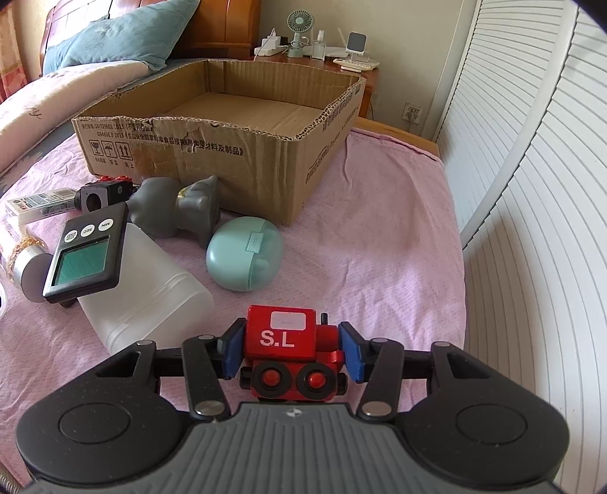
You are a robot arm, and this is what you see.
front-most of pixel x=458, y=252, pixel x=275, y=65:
pixel x=458, y=252
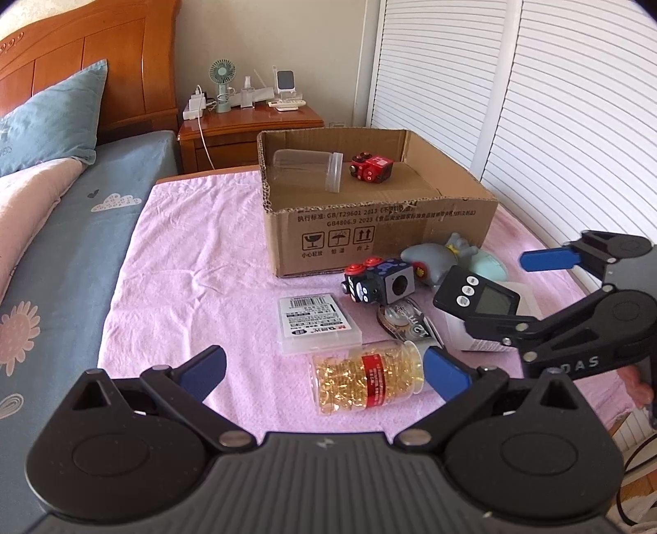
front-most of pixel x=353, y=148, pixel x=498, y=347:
pixel x=498, y=347
